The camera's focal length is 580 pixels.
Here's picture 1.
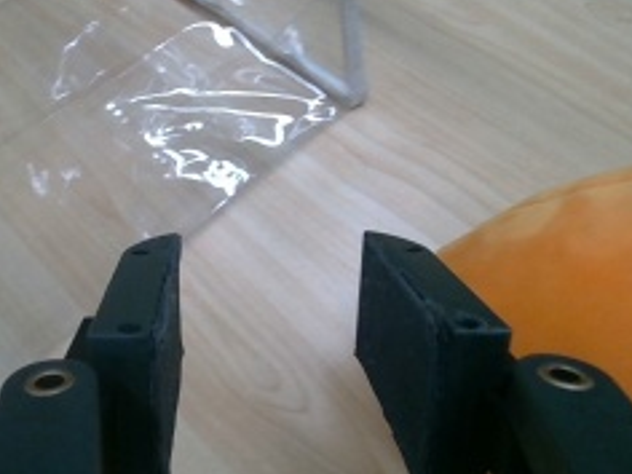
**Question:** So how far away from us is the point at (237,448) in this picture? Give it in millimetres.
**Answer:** about 216 mm

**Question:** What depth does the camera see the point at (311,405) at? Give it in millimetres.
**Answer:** about 229 mm

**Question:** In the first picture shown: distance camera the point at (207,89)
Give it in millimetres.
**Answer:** about 300 mm

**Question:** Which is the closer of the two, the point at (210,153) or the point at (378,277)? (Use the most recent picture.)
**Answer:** the point at (378,277)

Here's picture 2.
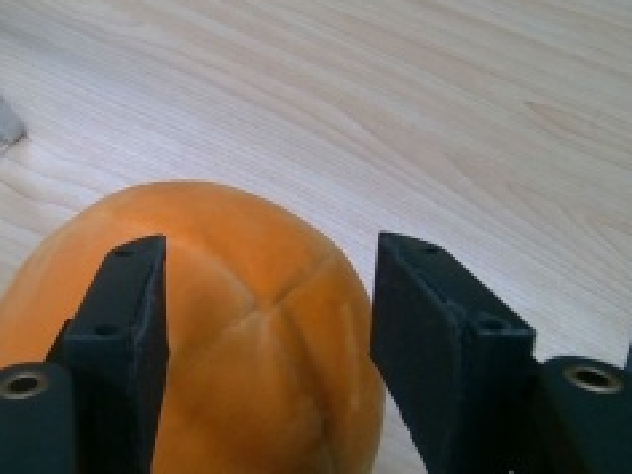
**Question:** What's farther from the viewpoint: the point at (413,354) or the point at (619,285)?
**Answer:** the point at (619,285)

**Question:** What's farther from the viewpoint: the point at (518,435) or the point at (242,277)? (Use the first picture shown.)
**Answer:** the point at (242,277)

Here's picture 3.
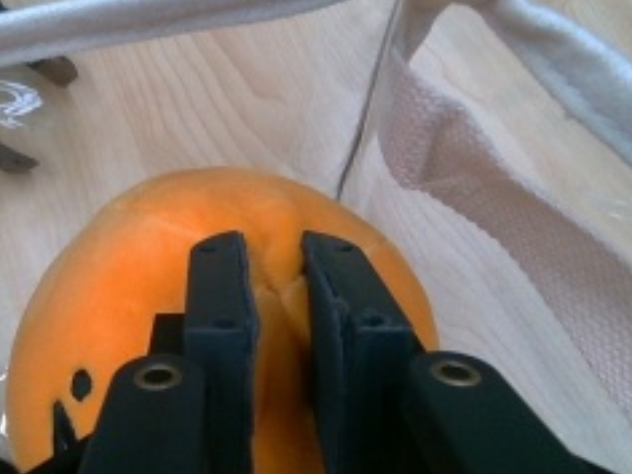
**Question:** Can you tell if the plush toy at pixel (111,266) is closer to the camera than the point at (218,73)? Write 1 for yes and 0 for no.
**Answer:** 1

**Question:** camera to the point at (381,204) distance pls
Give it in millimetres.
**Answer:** about 306 mm

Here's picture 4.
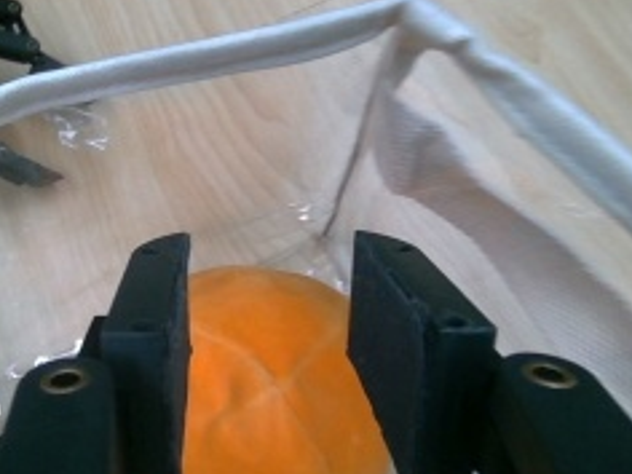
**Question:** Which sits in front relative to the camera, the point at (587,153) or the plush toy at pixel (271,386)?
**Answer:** the point at (587,153)

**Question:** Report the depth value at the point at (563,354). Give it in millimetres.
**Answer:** about 182 mm

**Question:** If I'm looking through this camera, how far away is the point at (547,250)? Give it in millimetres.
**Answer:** about 170 mm

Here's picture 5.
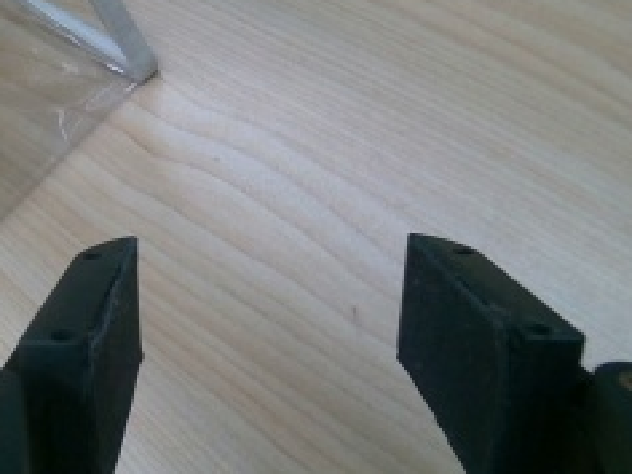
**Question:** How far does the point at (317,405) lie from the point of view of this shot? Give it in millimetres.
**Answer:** about 178 mm

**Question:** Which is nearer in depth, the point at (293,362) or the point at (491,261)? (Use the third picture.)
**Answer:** the point at (293,362)

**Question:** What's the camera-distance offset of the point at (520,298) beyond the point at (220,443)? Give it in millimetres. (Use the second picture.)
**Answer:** about 179 mm

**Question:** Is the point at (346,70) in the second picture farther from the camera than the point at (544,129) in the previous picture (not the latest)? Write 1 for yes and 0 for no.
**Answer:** 1

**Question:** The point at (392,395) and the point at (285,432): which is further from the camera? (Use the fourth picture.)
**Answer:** the point at (285,432)

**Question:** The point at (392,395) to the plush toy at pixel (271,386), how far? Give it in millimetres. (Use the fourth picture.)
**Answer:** about 84 mm

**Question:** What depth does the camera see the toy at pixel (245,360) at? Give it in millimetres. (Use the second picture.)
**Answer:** about 108 mm

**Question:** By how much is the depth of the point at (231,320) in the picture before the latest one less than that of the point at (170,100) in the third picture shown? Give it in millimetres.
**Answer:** 135 mm

